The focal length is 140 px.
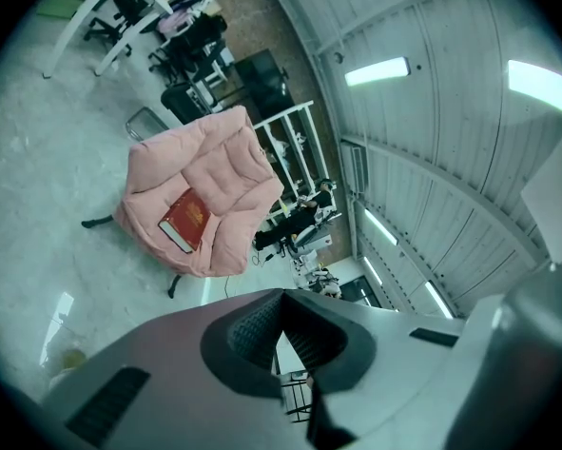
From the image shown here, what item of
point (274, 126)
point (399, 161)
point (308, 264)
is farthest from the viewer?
point (308, 264)

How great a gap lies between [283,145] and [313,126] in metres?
0.682

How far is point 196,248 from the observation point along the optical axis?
0.519m

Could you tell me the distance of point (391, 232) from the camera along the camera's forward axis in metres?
2.611

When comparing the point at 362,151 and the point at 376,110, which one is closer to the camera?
the point at 376,110

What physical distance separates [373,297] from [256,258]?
16.413 ft

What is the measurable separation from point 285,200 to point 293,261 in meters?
1.952

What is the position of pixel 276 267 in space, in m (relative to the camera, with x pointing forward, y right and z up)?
(2.809, -0.094, -0.853)

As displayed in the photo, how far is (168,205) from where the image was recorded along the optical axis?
1.640 ft

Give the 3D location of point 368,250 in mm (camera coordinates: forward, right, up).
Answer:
(4381, 2927, -885)

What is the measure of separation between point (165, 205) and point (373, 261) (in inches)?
210.12

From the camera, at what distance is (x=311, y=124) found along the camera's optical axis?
2322 mm

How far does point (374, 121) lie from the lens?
193.5 cm

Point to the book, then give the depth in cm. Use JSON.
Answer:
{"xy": [184, 221], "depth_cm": 50.0}

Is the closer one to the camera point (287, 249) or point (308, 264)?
point (287, 249)

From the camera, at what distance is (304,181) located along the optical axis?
3266mm

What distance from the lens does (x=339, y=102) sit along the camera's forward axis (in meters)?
2.447

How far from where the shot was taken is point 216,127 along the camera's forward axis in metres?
0.584
